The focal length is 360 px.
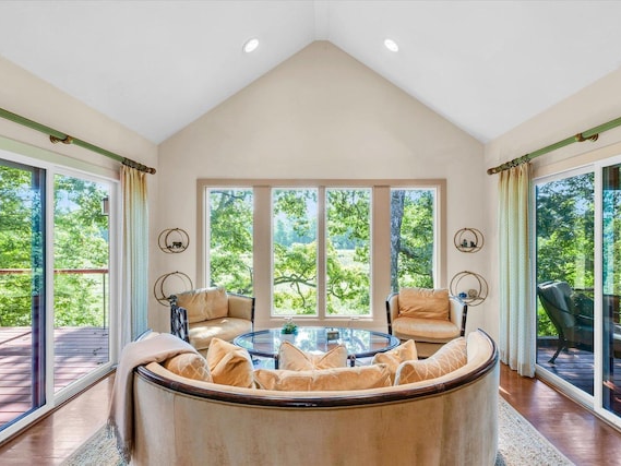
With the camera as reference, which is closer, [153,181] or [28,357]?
[28,357]

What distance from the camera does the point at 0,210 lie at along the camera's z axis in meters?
2.64

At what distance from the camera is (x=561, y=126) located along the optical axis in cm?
330

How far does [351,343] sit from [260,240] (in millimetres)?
2122

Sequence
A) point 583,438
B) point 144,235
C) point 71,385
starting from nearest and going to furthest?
1. point 583,438
2. point 71,385
3. point 144,235

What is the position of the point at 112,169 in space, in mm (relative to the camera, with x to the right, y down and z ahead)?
(-2136, -685, 3903)

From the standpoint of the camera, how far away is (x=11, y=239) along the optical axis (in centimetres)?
273

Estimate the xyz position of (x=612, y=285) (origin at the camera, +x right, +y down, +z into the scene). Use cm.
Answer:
(237, 41, 280)

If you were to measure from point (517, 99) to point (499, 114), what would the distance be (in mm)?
393

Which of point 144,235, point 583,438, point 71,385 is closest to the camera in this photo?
point 583,438

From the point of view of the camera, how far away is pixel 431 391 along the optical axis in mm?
1491

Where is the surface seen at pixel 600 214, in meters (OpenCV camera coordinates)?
(2.36, -0.15, 2.91)

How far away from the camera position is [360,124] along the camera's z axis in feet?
16.0

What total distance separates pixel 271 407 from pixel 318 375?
29cm

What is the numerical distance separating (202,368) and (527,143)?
12.8 feet

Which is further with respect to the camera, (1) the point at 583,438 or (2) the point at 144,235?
(2) the point at 144,235

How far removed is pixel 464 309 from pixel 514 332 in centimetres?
59

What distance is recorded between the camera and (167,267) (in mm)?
4904

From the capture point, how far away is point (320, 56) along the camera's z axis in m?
4.87

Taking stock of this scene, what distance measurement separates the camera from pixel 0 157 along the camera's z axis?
258 cm

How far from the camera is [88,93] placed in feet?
10.9

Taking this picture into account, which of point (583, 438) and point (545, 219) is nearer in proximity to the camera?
point (583, 438)

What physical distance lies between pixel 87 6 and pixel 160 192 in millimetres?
2630
